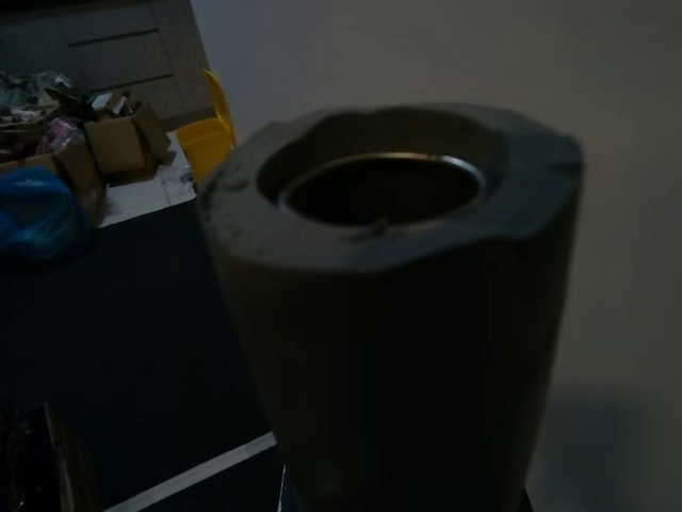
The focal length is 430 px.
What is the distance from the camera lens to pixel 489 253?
65mm

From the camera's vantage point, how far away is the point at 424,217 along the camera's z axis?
0.09 meters

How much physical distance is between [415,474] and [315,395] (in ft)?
0.08

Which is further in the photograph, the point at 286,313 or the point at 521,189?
the point at 521,189

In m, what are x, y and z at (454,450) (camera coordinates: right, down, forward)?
(0.019, 0.034, 0.074)

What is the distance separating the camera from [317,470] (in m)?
0.08

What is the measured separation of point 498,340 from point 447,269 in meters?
0.02

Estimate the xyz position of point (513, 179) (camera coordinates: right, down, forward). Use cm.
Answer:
(3.3, -1.4, 8.4)

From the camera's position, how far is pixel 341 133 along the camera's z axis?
0.09 meters

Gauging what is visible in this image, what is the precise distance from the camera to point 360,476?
2.91 inches

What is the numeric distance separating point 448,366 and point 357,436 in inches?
0.74

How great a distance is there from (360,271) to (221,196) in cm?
3.0

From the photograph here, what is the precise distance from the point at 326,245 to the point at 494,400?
42 millimetres

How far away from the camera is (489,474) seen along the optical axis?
8.2 centimetres

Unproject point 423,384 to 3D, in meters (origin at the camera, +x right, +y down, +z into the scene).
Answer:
(0.012, 0.020, 0.066)

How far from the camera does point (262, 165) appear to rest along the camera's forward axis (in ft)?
0.26

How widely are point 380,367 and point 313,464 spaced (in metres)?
0.03

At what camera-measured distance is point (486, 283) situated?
0.213 ft

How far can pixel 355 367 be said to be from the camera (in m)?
0.06

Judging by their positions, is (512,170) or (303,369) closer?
(303,369)
